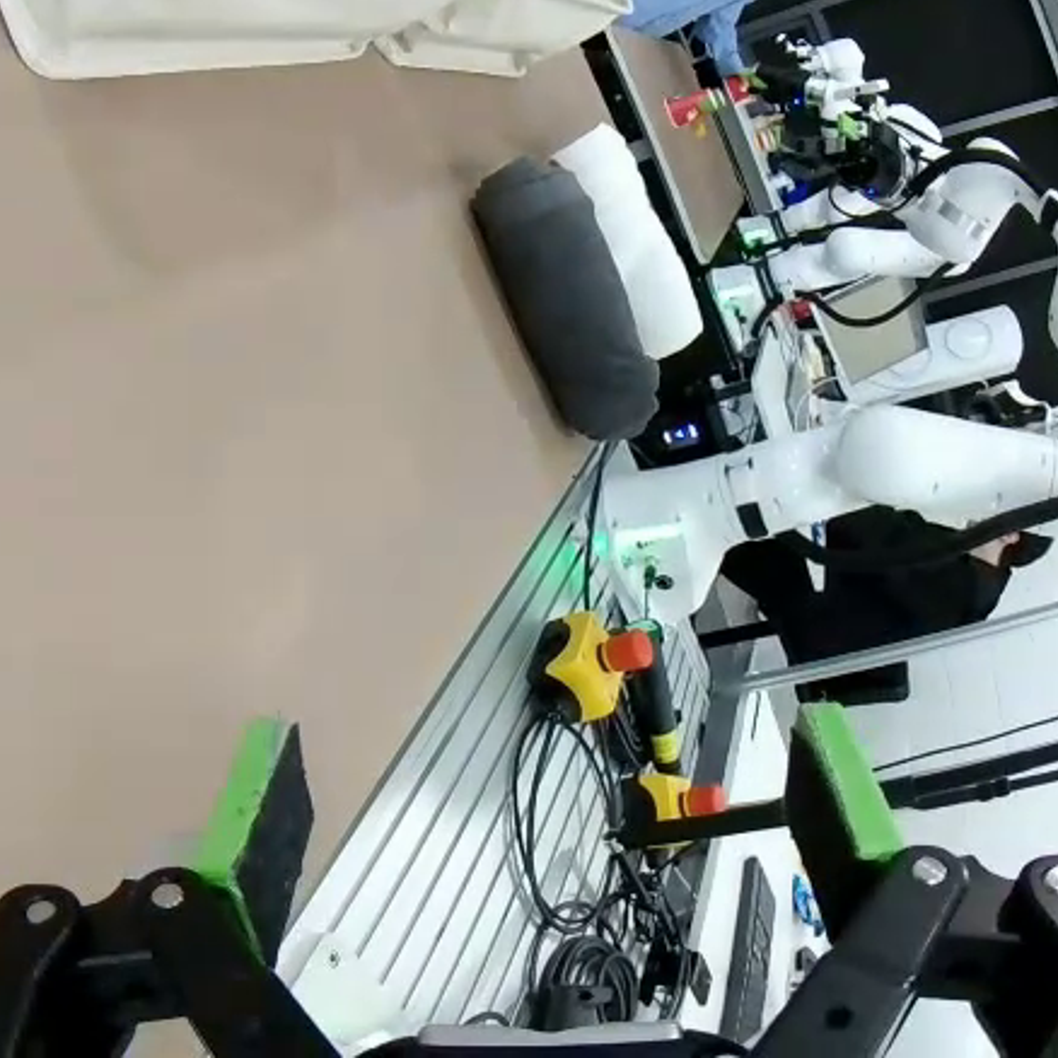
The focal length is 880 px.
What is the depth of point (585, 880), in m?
0.784
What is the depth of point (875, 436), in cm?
87.1
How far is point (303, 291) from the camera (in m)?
0.403
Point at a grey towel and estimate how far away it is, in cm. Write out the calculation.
Location: (559, 298)
Opposite edges: (512, 163), (619, 438)
Apparent size = sqrt((619 - 512)^2 + (438 - 163)^2) = 295 px
Real size ≈ 21.0 cm
Depth = focal length * real size / apparent size = 880 * 21.0 / 295 = 62.6 cm
